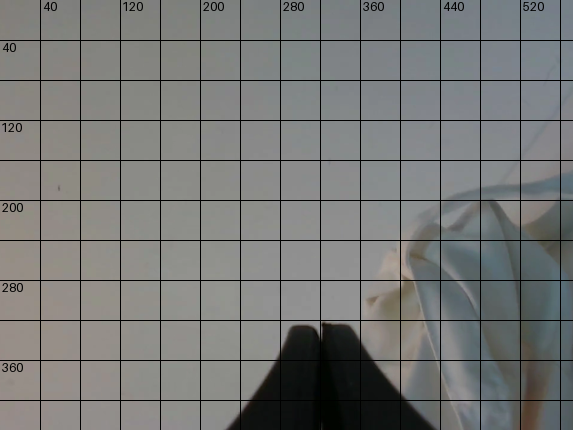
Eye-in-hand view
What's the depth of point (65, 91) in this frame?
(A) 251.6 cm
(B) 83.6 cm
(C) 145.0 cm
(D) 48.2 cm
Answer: (D)
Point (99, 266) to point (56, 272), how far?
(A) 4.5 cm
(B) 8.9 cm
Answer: (A)
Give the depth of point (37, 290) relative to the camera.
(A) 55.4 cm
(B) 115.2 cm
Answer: (A)
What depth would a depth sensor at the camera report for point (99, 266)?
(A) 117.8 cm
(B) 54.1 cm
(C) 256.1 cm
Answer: (B)
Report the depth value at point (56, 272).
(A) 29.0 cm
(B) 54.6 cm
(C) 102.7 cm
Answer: (B)
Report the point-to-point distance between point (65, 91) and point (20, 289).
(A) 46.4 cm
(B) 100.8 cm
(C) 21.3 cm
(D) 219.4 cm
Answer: (C)
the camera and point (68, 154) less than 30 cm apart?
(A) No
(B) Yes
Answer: (A)
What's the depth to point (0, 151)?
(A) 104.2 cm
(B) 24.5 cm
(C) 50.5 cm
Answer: (C)
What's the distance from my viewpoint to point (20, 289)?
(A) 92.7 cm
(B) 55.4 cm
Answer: (B)
